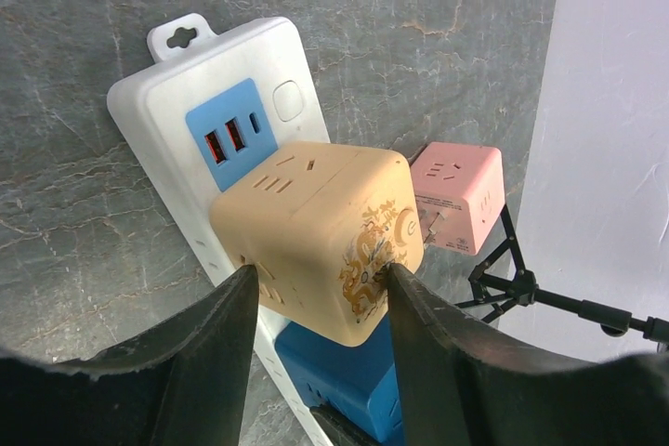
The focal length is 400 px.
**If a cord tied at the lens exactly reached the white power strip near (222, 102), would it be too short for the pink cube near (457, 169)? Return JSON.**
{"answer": "yes"}

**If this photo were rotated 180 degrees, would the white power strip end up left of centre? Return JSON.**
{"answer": "no"}

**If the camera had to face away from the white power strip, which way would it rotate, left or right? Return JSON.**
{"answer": "right"}

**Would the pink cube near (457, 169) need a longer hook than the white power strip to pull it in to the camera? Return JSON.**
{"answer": "yes"}

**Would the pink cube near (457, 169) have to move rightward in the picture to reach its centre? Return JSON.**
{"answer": "no"}

